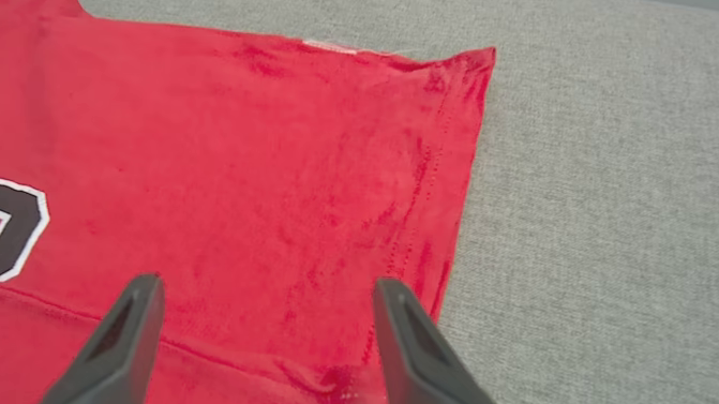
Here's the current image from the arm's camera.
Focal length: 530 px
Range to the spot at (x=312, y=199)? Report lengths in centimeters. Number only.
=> 20.5
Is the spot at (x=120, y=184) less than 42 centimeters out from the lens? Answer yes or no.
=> yes
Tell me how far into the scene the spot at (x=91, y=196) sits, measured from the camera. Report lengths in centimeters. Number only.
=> 19.6
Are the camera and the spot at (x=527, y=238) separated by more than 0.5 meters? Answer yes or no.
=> no
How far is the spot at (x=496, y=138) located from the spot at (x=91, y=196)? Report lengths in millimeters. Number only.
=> 171
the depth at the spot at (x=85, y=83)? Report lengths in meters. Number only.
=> 0.239
